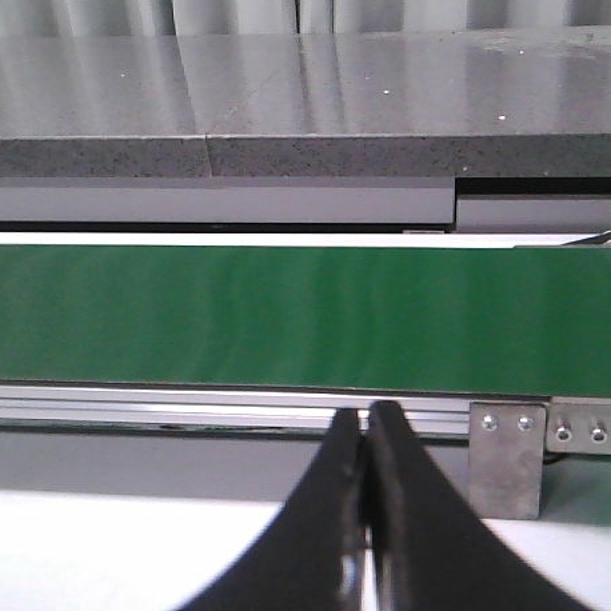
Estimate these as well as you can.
> In order to align with the metal bracket seen at (506, 431), should the arm translate left or right? Answer in a sentence.
Pretty sure it's right.
> Along the approach direction, how far is the metal bracket seen at (506, 431) past the fingertips? Tell me briefly.
15.7 cm or so.
